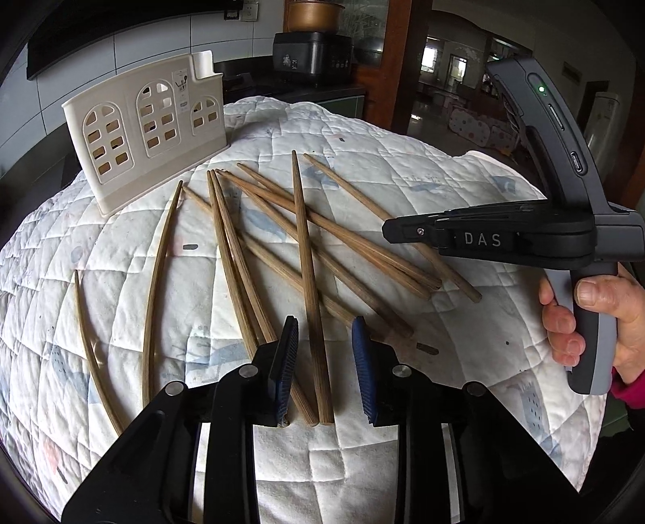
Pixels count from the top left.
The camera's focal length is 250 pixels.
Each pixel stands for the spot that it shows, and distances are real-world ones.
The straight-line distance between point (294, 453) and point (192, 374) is 6.9 centimeters.
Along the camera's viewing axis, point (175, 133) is 21.7 centimeters out.
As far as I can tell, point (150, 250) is 16.8 centimeters from the camera.
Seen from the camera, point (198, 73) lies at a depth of 22.7 centimeters.
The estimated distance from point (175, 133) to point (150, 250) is 14.7 centimeters.
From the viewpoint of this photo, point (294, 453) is 9.2 centimeters away.
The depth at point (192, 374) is 11.3 centimeters.
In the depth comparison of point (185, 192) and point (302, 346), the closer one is point (302, 346).
